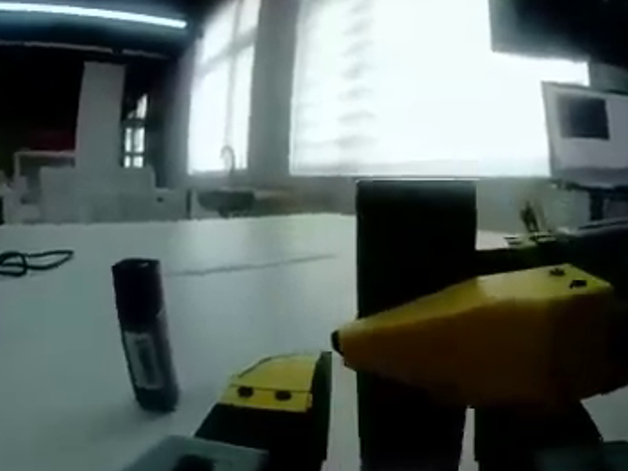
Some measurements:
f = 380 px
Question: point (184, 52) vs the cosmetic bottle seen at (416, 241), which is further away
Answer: Point (184, 52) is further.

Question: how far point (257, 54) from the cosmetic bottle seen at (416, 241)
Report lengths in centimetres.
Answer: Around 306.9 centimetres, point to point.

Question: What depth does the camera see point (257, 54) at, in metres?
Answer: It's about 2.761 metres away.

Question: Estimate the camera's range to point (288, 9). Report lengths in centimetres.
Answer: 239.3 centimetres.

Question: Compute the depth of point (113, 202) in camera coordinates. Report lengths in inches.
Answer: About 49.5 inches.

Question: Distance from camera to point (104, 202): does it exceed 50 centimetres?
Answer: Yes.

